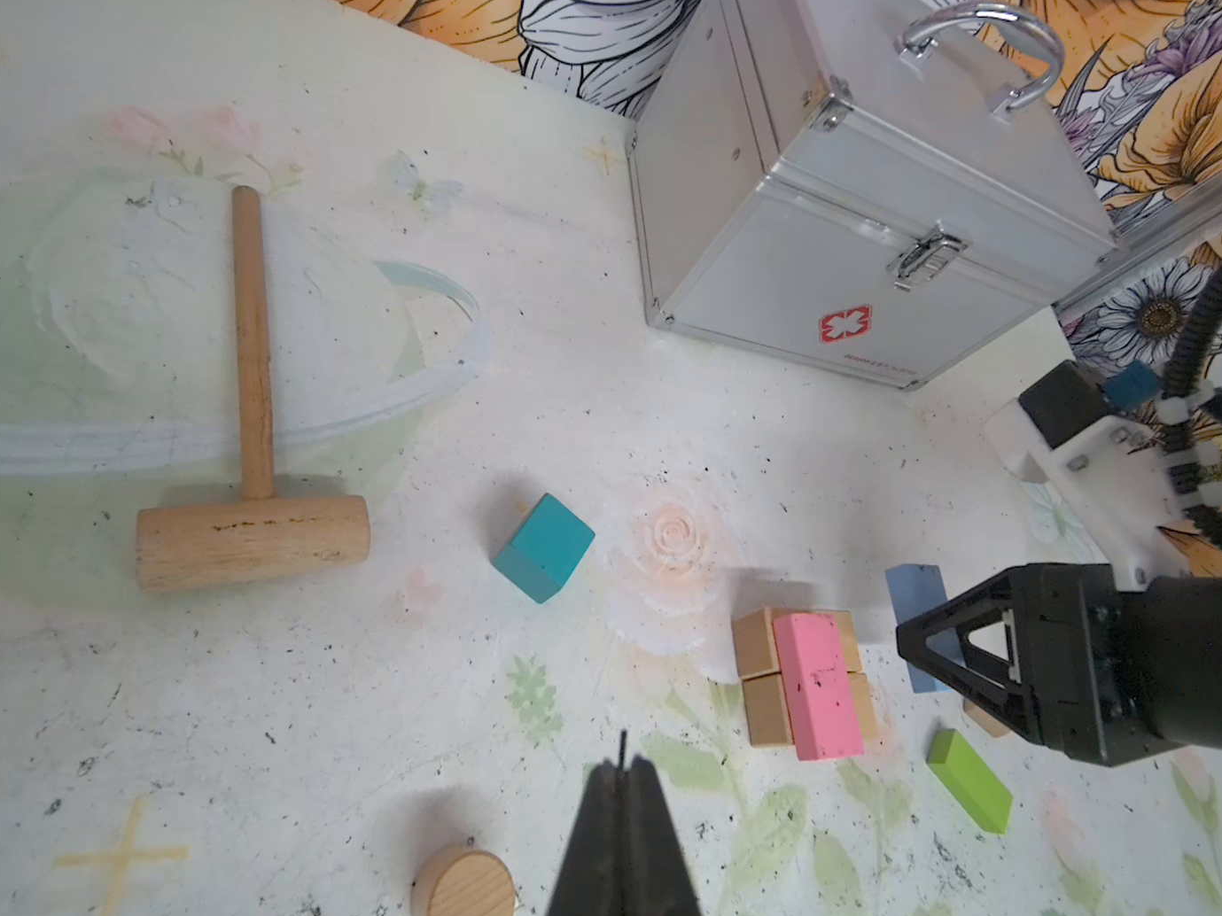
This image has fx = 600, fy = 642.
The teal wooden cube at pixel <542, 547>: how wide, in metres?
0.040 metres.
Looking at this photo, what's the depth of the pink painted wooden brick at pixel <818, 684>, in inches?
10.9 inches.
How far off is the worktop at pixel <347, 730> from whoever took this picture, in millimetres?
226 millimetres.
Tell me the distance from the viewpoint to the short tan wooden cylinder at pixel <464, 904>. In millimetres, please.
197 millimetres.
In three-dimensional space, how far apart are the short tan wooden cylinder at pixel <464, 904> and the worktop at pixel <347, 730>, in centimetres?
7.3 centimetres.
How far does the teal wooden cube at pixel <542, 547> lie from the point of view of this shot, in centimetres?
25.9 centimetres.
